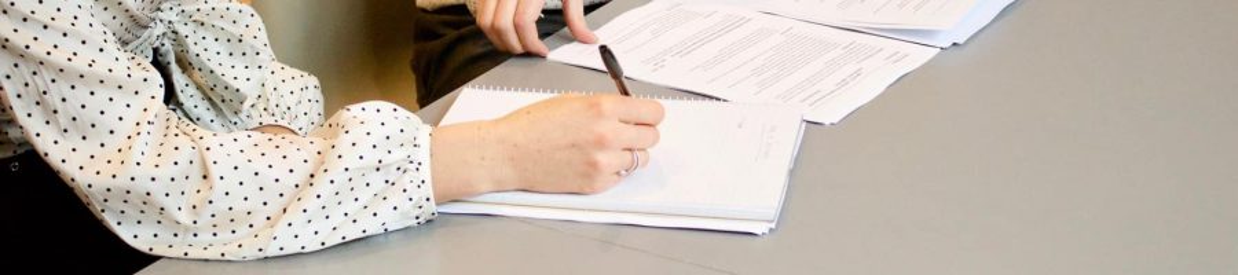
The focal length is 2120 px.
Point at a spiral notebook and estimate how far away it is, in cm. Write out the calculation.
Pixel: (678, 169)
Opposite edges: (442, 205), (791, 167)
Span in the image = sqrt((791 - 442)^2 + (205 - 167)^2) = 351 px
Real span: about 21.5 cm
Depth = focal length * real span / span in the image = 2120 * 21.5 / 351 = 129.9 cm
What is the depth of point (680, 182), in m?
1.283
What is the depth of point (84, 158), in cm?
126.1
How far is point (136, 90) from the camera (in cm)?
129.4
